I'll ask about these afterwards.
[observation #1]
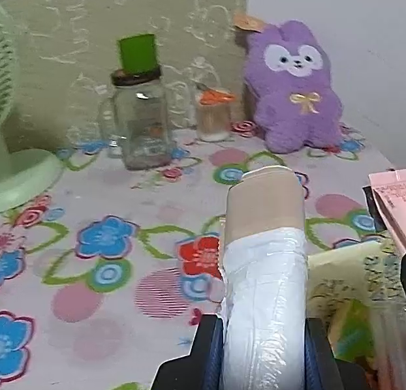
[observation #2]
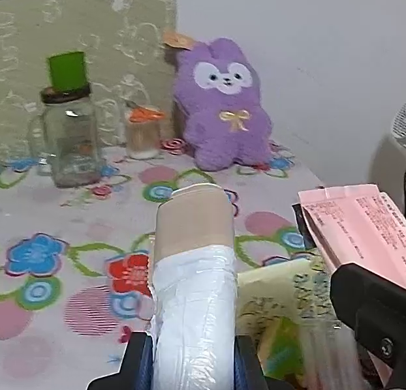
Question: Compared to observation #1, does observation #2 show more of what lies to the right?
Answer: Yes

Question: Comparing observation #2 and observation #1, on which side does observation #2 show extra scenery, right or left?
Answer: Right

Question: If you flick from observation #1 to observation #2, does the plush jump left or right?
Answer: Left

